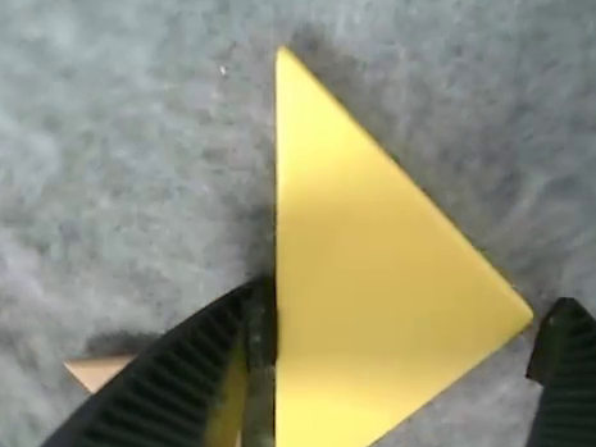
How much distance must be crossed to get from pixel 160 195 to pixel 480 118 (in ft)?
0.204

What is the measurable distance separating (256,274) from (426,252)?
0.034 m

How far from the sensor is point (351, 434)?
4.83 inches

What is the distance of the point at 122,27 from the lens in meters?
0.102

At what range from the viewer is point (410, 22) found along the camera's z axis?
3.95 inches

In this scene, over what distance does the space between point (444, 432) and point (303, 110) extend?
0.261 feet

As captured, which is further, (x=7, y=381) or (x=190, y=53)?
(x=7, y=381)

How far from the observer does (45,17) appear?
0.102 m

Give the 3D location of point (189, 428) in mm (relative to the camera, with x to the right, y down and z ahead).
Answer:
(-16, 30, 88)

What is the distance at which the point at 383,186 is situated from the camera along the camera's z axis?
102mm

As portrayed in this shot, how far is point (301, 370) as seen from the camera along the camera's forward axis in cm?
11.8

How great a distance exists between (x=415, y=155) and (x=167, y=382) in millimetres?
59

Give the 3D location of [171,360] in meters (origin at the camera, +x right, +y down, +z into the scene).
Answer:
(-0.021, 0.023, 0.097)

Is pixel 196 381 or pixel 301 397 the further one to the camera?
pixel 301 397

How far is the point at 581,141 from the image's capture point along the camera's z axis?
107 millimetres

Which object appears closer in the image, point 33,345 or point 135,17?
point 135,17

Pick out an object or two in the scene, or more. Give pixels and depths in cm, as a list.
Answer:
- yellow triangle (372, 256): 10.7 cm

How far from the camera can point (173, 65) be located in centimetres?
10.4
